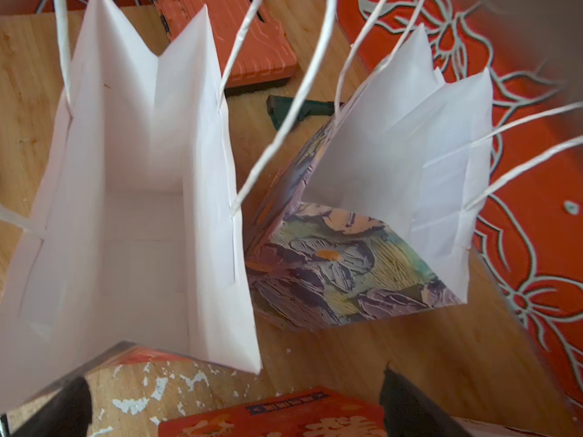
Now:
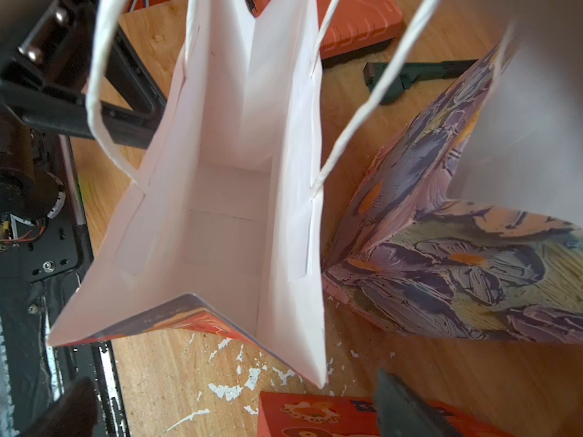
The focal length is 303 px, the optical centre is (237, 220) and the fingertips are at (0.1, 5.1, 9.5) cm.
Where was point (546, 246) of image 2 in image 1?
[372, 241]
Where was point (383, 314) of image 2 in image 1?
[278, 312]
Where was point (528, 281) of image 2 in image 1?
[366, 269]
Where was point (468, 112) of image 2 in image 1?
[324, 140]
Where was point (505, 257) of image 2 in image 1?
[351, 251]
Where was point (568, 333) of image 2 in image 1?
[393, 308]
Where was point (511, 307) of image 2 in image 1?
[359, 292]
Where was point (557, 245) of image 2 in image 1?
[378, 239]
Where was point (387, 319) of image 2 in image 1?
[282, 317]
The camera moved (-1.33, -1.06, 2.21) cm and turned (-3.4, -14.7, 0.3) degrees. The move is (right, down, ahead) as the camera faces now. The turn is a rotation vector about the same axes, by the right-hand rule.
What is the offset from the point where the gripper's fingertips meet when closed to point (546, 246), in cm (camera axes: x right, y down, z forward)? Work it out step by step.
Same point in image 1: (372, 241)
Lens distortion: small
With the camera's turn undone = (372, 241) rotated by (3.4, 14.7, -0.3) degrees = (479, 224)
Disparity in x = 479 − 546 = -67 px
Pixels from centre = 479 − 237 = 242 px
Depth = (focal length × move right − pixels from centre × move ahead) ÷ disparity = (303 × (-1.33) − 242 × 2.21) ÷ (-67) = (-402.99 − 534.82) ÷ (-67) = -937.81 ÷ (-67) = 14.0 cm
Right of the camera = (x − centre x) × depth ÷ focal length = (546 − 237) × 14.0 ÷ 303 = 14.3 cm
Down from the camera = (y − centre y) × depth ÷ focal length = (246 − 220) × 14.0 ÷ 303 = 1.2 cm
Offset = (right, down, depth) − fingertips = (14.3, 1.2, 14.0) − (0.1, 5.1, 9.5) = (14.2, -3.9, 4.5) cm
Would closing now pinch that exact spot? no
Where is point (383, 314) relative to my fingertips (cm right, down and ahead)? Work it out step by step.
Same point in image 1: (278, 312)
Lens distortion: small
With the camera's turn undone = (278, 312) rotated by (3.4, 14.7, -0.3) degrees = (361, 298)
Disparity in x = 361 − 383 = -22 px
Pixels from centre = 361 − 237 = 124 px
Depth = (focal length × move right − pixels from centre × move ahead) ÷ disparity = (303 × (-1.33) − 124 × 2.21) ÷ (-22) = (-402.99 − 274.04) ÷ (-22) = -677.03 ÷ (-22) = 30.8 cm
Right of the camera ≈ 14.9 cm
Down from the camera ≈ 8.9 cm
Offset = (right, down, depth) − fingertips = (14.9, 8.9, 30.8) − (0.1, 5.1, 9.5) = (14.8, 3.8, 21.3) cm
Would closing now pinch that exact spot? no
